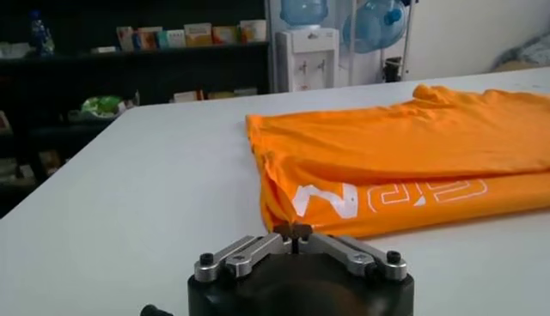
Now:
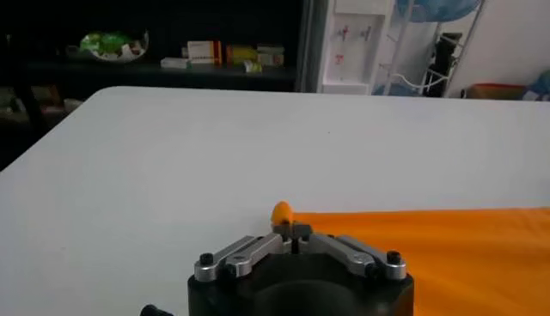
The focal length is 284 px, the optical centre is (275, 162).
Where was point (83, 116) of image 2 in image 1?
[122, 122]
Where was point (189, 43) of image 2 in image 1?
[175, 95]
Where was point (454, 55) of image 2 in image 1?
[399, 74]
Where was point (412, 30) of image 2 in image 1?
[360, 60]
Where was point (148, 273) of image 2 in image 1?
[189, 166]
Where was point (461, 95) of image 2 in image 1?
hidden
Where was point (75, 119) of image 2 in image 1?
[117, 123]
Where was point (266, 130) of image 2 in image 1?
[247, 112]
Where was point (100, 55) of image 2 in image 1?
[99, 114]
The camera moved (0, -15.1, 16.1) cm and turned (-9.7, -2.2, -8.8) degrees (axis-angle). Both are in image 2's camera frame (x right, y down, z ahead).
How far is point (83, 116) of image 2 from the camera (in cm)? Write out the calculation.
In image 1: (122, 122)
Lens distortion: small
Without the rotation = (122, 122) rotated by (9.7, 2.2, 8.8) degrees = (141, 50)
Shift in y = 50 - 116 = -66 px
Pixels from centre = 50 - 162 = -112 px
Depth = (focal length · move down - pixels from centre · move ahead) / shift = (284 · (-15.1) - (-112) · 16.1) / (-66) = (-4288.4 - (-1803.2)) / (-66) = -2485.2 / (-66) = 37.7 cm
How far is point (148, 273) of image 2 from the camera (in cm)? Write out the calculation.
In image 1: (189, 166)
Lens distortion: small
Without the rotation = (189, 166) rotated by (9.7, 2.2, 8.8) degrees = (204, 105)
Shift in y = 105 - 273 = -168 px
Pixels from centre = 105 - 162 = -57 px
Depth = (focal length · move down - pixels from centre · move ahead) / shift = (284 · (-15.1) - (-57) · 16.1) / (-168) = (-4288.4 - (-917.7)) / (-168) = -3370.7 / (-168) = 20.1 cm
